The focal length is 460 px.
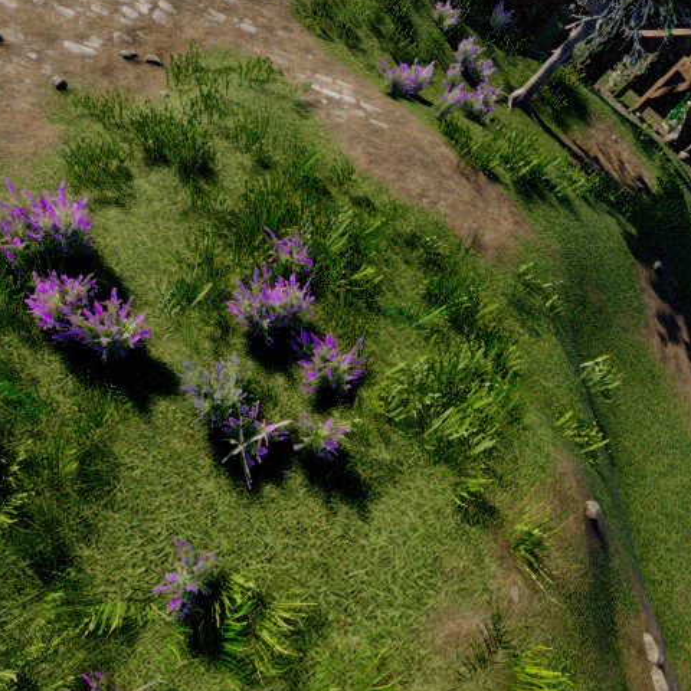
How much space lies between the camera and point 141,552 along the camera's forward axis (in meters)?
3.71

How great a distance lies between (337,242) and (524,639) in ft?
14.5

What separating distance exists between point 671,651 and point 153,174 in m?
8.92

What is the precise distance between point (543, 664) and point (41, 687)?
365cm

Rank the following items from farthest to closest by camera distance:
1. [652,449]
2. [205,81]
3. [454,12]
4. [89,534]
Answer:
[454,12]
[652,449]
[205,81]
[89,534]

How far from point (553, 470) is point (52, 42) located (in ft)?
27.7

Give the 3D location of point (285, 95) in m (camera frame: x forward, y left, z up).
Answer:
(7.27, 0.96, 4.03)

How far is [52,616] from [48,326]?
2142 millimetres

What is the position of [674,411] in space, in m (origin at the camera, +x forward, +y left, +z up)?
(8.88, -6.40, -1.26)

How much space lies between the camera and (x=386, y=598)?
3.69m

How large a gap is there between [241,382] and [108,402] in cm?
113

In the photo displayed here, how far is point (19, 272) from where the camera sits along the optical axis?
4.17 metres

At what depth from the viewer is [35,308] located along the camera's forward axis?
3.87 metres

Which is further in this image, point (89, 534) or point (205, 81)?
point (205, 81)

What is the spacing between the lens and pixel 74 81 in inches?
244

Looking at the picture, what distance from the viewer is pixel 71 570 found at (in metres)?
3.45

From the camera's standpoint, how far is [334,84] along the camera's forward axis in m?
8.25

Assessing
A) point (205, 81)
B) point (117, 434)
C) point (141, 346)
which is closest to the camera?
point (117, 434)

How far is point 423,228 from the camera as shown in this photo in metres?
6.50

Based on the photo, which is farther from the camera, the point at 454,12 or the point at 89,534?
the point at 454,12

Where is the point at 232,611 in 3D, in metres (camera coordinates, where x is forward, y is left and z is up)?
(3.47, 0.82, -1.93)

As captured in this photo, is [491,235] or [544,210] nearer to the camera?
[491,235]

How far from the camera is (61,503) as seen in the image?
3.70 metres
